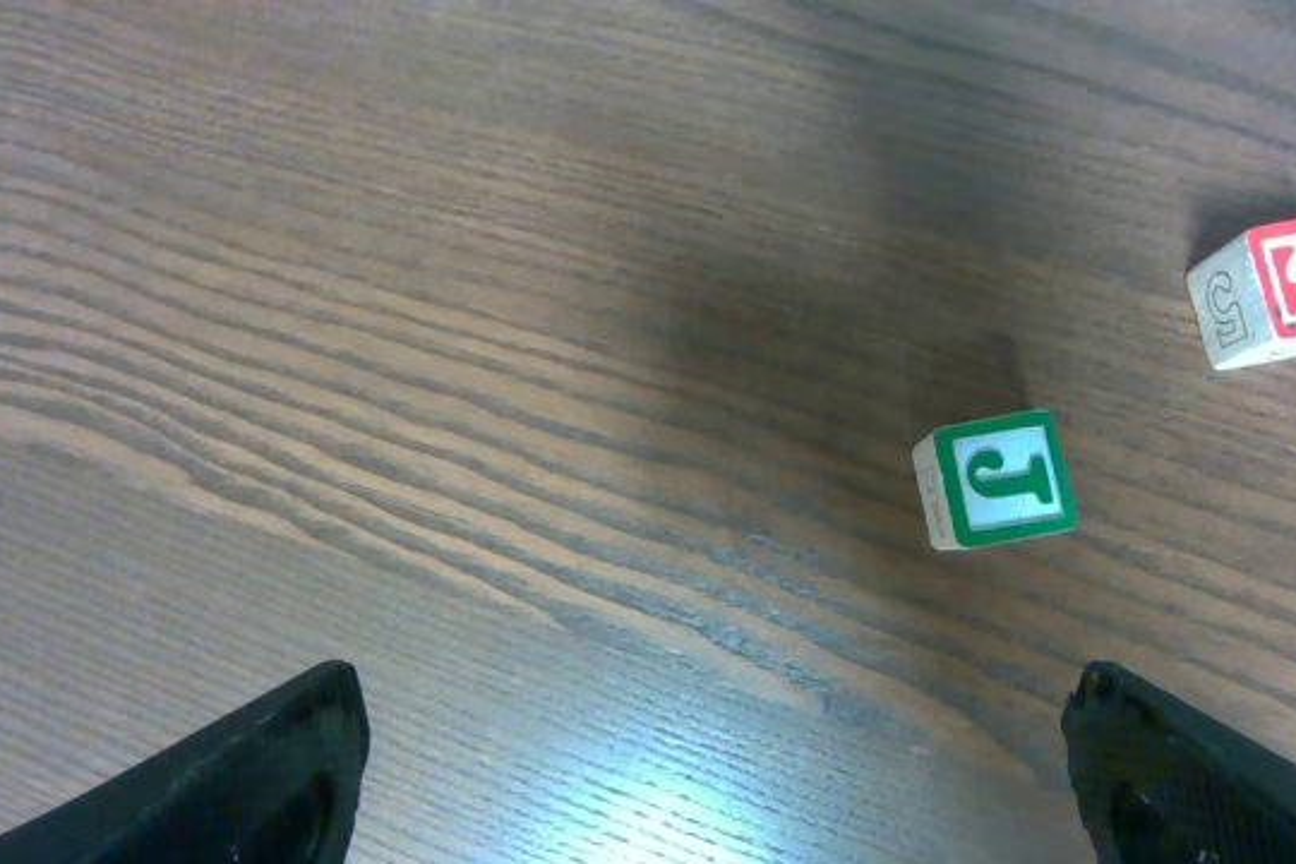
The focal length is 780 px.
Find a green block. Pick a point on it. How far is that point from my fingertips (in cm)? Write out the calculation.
Where the fingertips would meet: at (700, 709), depth: about 9.5 cm
Green block: at (994, 478), depth: about 18.9 cm
Ahead = object depth - fingertip depth = 18.9 - 9.5 = 9.4 cm
Right of the fingertips: about 7.0 cm
Down from the fingertips: about -2.3 cm
Distance = sqrt(ahead^2 + right^2 + down^2) = sqrt(9.4^2 + 7.0^2 + (-2.3)^2) = 11.9 cm
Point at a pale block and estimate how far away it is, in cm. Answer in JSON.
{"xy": [1292, 291], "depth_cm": 19.0}
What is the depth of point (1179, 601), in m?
0.209
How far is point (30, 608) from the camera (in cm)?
23.6
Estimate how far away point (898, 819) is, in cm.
20.7
